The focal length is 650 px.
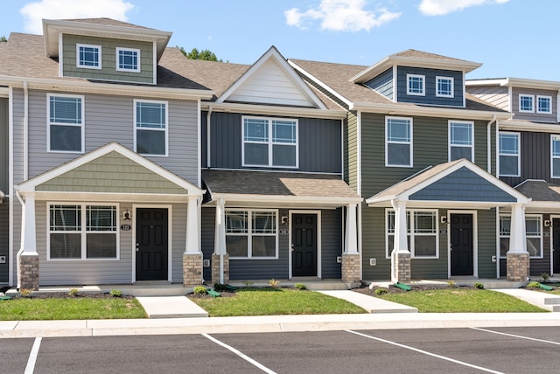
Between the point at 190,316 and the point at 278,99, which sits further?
the point at 278,99

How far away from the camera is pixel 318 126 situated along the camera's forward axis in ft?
71.9

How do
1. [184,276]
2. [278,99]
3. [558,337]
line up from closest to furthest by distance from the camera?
[558,337] → [184,276] → [278,99]

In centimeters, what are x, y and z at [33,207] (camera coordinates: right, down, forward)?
(-641, 54, 1683)

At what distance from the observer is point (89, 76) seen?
754 inches

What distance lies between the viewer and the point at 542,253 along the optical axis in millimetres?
23953

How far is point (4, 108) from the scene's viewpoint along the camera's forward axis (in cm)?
1842

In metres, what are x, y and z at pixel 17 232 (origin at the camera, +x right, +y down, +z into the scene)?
(-7.29, 1.27, 17.92)

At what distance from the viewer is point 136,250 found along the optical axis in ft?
63.3

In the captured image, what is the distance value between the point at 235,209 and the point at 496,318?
8.93 metres

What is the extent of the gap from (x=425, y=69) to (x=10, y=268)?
583 inches

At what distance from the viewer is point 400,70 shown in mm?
22312

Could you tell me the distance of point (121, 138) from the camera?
62.3 feet

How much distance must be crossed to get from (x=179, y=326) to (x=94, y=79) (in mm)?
9219

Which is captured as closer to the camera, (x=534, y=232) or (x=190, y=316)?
(x=190, y=316)

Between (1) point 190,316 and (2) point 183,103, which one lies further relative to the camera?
(2) point 183,103

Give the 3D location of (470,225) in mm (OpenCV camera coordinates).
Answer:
(6638, 1328, 22547)

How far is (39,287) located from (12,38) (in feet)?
30.8

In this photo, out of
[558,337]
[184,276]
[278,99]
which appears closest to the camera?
[558,337]

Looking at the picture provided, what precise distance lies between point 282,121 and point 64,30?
7293 millimetres

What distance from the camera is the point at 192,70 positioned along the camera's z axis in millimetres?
22766

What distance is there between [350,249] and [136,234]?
655 centimetres

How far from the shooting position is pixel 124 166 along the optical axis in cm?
1739
